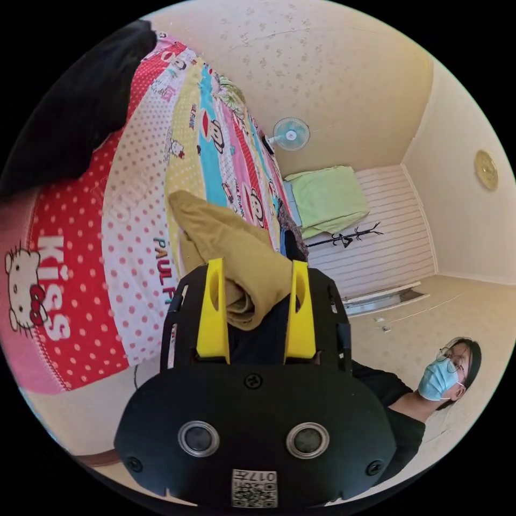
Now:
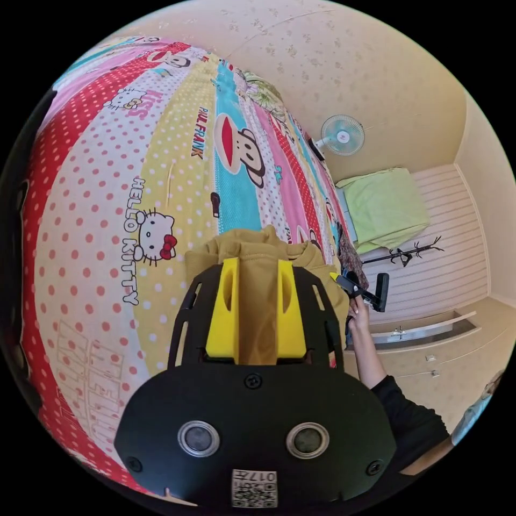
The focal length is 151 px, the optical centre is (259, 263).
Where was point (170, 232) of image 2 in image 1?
[182, 150]
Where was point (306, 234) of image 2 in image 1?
[249, 189]
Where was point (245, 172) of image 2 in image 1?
[213, 143]
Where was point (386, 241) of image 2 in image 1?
[328, 226]
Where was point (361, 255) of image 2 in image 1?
[305, 239]
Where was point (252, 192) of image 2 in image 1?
[216, 153]
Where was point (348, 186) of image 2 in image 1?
[295, 180]
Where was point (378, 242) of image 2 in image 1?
[320, 227]
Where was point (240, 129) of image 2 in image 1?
[212, 119]
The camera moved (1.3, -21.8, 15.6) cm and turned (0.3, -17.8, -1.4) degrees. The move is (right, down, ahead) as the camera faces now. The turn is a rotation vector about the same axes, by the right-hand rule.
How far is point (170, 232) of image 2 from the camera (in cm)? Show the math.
In image 1: (182, 150)
Lens distortion: too large to triangulate
Estimated depth ≈ 13.7 cm
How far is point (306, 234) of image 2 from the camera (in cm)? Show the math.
In image 1: (249, 189)
Lens distortion: too large to triangulate
Estimated depth ≈ 40.6 cm
